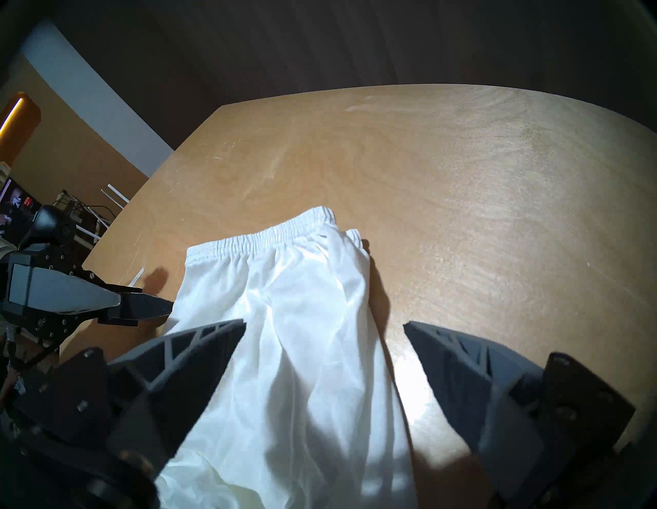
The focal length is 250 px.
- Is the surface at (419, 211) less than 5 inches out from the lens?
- no
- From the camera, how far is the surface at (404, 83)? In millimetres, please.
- 808 millimetres
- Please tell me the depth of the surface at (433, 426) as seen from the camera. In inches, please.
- 3.7 inches
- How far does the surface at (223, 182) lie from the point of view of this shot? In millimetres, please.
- 316 millimetres
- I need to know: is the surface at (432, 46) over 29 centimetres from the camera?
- yes
